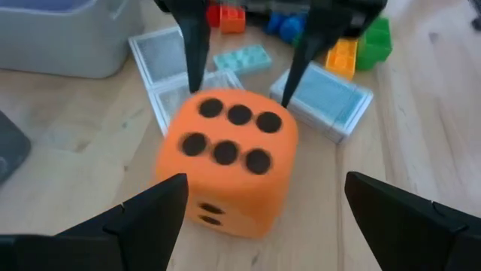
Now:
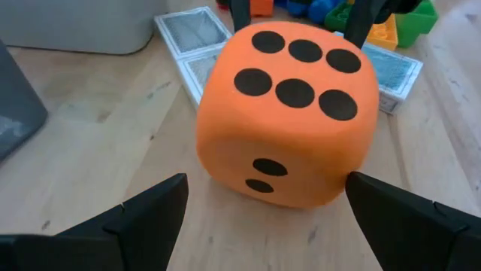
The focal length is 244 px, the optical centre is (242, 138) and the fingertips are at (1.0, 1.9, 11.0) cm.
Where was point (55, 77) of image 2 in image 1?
[36, 103]
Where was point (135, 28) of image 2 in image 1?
[109, 53]
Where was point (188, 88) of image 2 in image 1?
[157, 121]
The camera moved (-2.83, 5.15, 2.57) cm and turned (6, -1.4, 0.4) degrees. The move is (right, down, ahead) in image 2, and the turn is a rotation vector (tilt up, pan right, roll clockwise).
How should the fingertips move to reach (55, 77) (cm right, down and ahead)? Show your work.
Match in image 1: (36, 103)
Lens distortion: small
Corrected for the turn = (36, 103) rotated by (-6, 1.4, -0.4) degrees = (48, 131)
Parallax in y = 131 - 77 = 54 px
Pixels from centre = 131 - 138 = -7 px
Depth = (focal length × move down - pixels from centre × move ahead) / parallax = (244 × 5.15 - (-7) × 2.57) / 54 = (1256.6 - (-17.99)) / 54 = 1274.59 / 54 = 23.6 cm
Right of the camera ≈ -18.3 cm
Down from the camera ≈ -6.0 cm
From the fingertips = (right, down, depth) - fingertips = (-18.3, -6.0, 23.6) - (1.0, 1.9, 11.0) = (-19.3, -7.9, 12.6) cm
Would the fingertips close on that exact spot? no
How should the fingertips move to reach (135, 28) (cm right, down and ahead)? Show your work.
Match in image 1: (109, 53)
Lens distortion: small
Corrected for the turn = (109, 53) rotated by (-6, 1.4, -0.4) degrees = (120, 82)
Parallax in y = 82 - 28 = 54 px
Pixels from centre = 82 - 138 = -56 px
Depth = (focal length × move down - pixels from centre × move ahead) / parallax = (244 × 5.15 - (-56) × 2.57) / 54 = (1256.6 - (-143.92)) / 54 = 1400.52 / 54 = 25.9 cm
Right of the camera = (x - centre x) × depth / focal length = (135 - 242) × 25.9 / 244 = -11.4 cm
Down from the camera = (y - centre y) × depth / focal length = (28 - 138) × 25.9 / 244 = -11.7 cm
From the fingertips = (right, down, depth) - fingertips = (-11.4, -11.7, 25.9) - (1.0, 1.9, 11.0) = (-12.4, -13.6, 14.9) cm
Would the fingertips close on that exact spot? no
